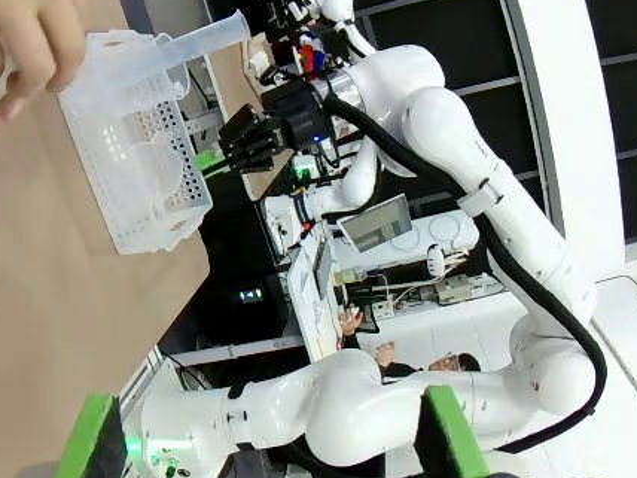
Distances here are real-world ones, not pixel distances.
> how far between the spot at pixel (268, 215) and the spot at pixel (2, 203)
Round it. Tell me briefly.
Estimated: 5 feet.
> Is it the spot at pixel (600, 445) or the spot at pixel (158, 426) that's closer to the camera? Answer in a sentence.
The nearer one is the spot at pixel (158, 426).
> depth from camera for the spot at pixel (93, 364)
Round it. Tell me briefly.
About 2 feet.
> Can you estimate how far the spot at pixel (377, 255) is from the spot at pixel (158, 426)? Round it. Tell me briefly.
About 7 feet apart.
> What distance separates the spot at pixel (366, 224) from the camera? Round it. Tell me briefly.
9 feet from the camera.
